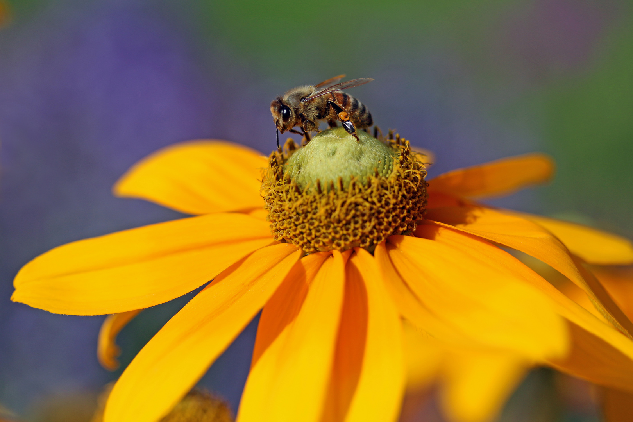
The distance separating the flower center disc @ (344, 191) and the honey bee @ (321, 108) is roughly 1 inch.
